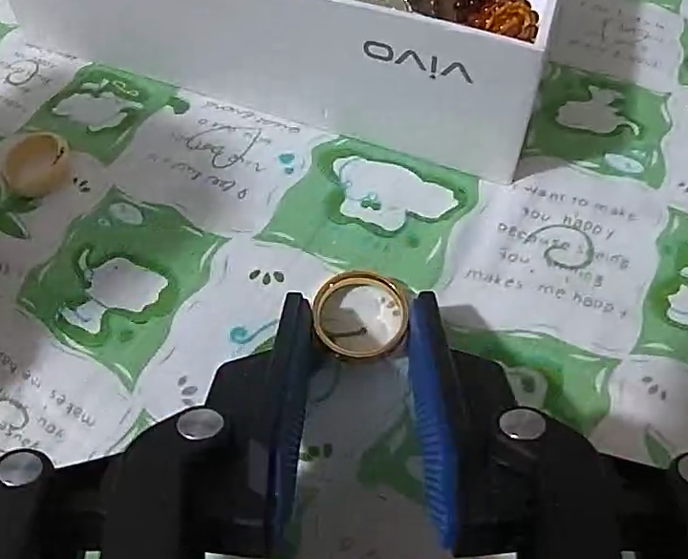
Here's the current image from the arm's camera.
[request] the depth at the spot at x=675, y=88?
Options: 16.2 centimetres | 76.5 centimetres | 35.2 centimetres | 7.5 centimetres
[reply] 16.2 centimetres
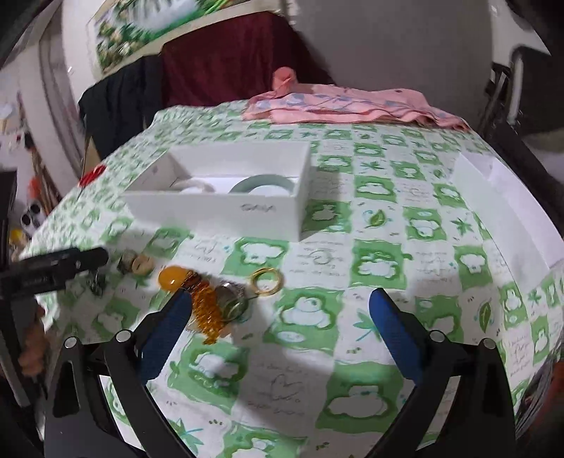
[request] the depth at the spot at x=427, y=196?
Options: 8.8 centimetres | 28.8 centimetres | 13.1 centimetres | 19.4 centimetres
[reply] 19.4 centimetres
